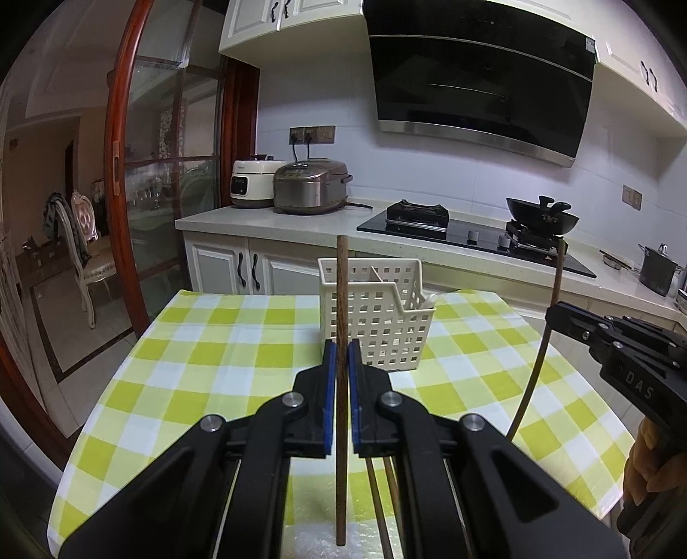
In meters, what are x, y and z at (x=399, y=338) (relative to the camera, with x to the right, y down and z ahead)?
(0.075, 0.073, 0.342)

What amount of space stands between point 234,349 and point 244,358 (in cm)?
3.2

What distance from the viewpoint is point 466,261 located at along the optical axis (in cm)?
62.0

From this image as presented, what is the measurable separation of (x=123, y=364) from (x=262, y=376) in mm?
255

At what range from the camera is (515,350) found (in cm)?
41.2

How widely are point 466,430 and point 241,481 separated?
5.7cm

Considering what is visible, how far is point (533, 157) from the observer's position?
874 mm

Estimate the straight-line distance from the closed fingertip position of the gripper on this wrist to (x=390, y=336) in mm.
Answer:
220

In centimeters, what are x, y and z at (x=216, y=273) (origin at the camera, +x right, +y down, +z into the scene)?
(-50.9, -4.0, 98.4)

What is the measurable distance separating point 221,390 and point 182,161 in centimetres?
122.3

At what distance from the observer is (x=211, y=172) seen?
127.2 cm

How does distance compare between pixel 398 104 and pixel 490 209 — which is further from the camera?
pixel 490 209

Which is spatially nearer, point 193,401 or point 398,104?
point 193,401

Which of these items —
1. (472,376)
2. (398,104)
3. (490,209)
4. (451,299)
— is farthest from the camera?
(490,209)

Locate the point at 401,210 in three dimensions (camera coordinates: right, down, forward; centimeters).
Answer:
(19.6, -24.0, 84.6)

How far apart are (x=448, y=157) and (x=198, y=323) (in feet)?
3.778

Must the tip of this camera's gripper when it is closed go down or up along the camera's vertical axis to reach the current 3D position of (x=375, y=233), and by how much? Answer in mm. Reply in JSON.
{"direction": "up", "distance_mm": 176}

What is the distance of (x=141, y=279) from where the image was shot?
37.67 inches

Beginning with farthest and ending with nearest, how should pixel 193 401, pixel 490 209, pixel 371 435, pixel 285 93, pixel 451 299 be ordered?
1. pixel 285 93
2. pixel 490 209
3. pixel 451 299
4. pixel 193 401
5. pixel 371 435

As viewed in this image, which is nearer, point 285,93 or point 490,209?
point 490,209

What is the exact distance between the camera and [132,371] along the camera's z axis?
0.306 metres

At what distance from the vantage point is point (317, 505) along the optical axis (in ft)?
0.613

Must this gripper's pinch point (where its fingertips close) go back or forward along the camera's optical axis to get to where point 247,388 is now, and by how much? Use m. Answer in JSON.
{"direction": "forward", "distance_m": 0.195}

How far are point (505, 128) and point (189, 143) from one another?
4.789ft

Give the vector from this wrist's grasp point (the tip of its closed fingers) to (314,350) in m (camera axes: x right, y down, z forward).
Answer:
(-0.046, 0.073, 0.284)

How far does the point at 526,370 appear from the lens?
0.359 meters

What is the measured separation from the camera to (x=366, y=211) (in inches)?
43.76
